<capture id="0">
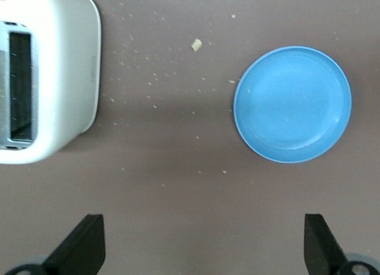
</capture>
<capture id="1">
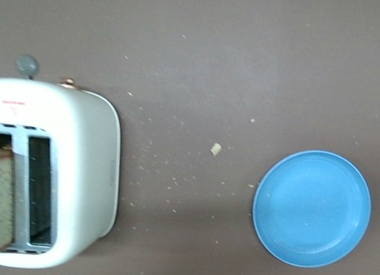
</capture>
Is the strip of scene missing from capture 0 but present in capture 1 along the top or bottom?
top

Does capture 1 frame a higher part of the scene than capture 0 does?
yes

